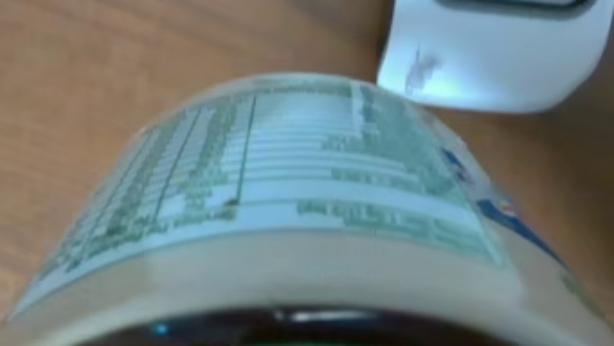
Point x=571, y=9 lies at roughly 23.3 cm from the camera.
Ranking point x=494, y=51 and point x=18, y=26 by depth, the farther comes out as point x=18, y=26.
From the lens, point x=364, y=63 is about 29.8 cm away.
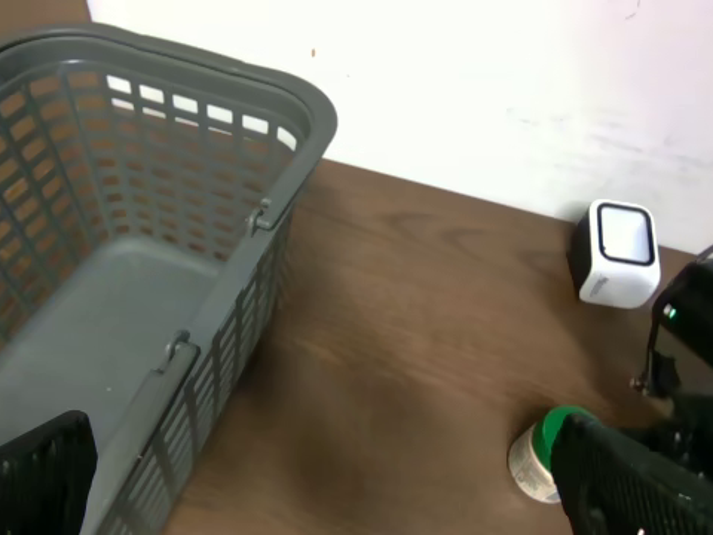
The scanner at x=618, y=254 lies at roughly 63.3 cm from the camera.
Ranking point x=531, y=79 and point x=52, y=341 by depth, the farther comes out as point x=531, y=79.
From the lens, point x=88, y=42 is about 41.4 cm away.
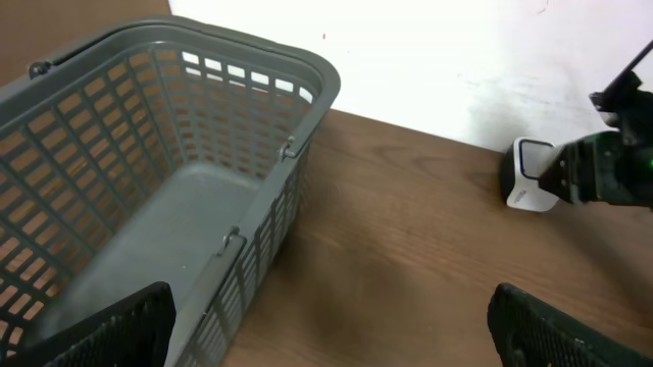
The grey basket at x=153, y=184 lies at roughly 55.3 cm from the camera.
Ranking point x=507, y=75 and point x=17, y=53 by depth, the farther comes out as point x=507, y=75.
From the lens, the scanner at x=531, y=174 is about 60.2 cm away.
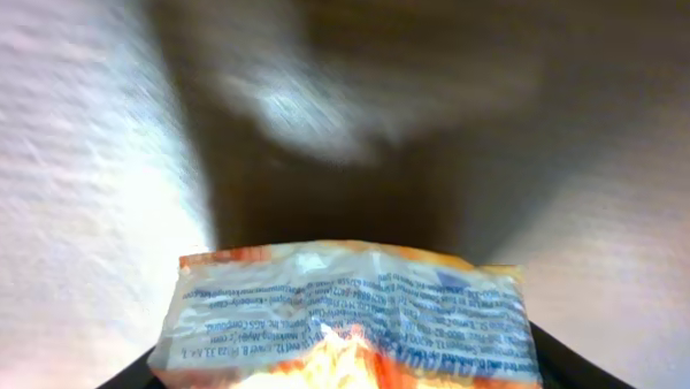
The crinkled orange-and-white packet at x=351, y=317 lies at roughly 6.4 cm from the camera.
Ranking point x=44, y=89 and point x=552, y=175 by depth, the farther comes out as point x=552, y=175.
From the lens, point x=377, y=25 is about 6.2 cm away.
